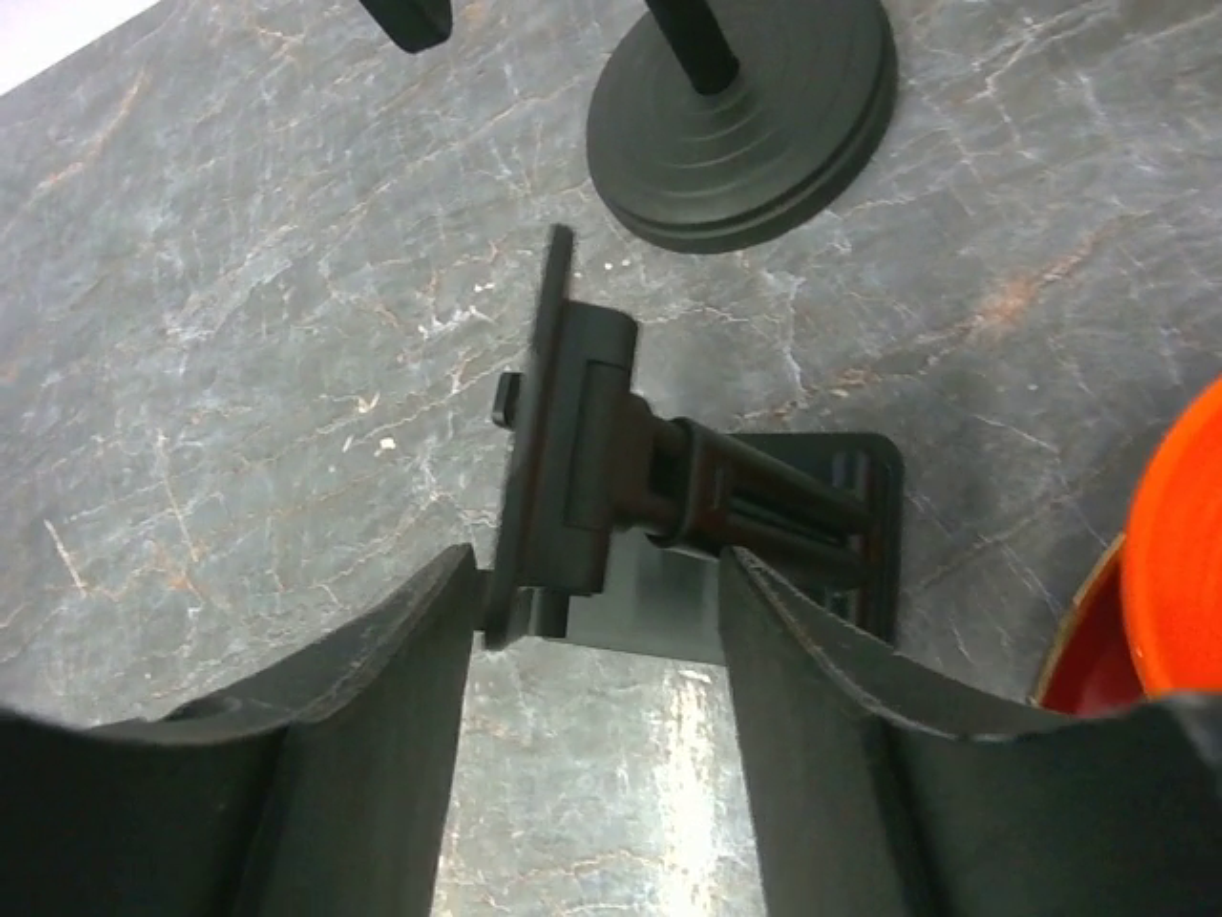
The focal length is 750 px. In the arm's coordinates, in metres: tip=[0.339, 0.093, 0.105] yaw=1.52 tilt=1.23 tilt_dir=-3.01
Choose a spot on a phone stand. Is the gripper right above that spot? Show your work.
Phone stand: at (573, 451)
Where the gripper would land: (598, 564)
Offset right in the image ~ 0.007 m (measured parallel to the ground, though from here the point appears left of the landing spot)
Offset up in the image ~ 0.015 m
Image right, in the arm's axes = (cos(yaw), sin(yaw)) = (cos(1.52), sin(1.52)) = (0.051, 0.999)
Image up, in the arm's axes = (-sin(yaw), cos(yaw)) = (-0.999, 0.051)
Move = offset right * image right + offset up * image up = 0.007 * (0.051, 0.999) + 0.015 * (-0.999, 0.051) = (-0.015, 0.008) m
Target = tip + move = (0.339, 0.093) + (-0.015, 0.008) = (0.324, 0.101) m
Length of the move = sqrt((-0.015)**2 + 0.008**2) = 0.017 m
Lined up (within 0.02 m)? 0.017 < 0.02, so yes
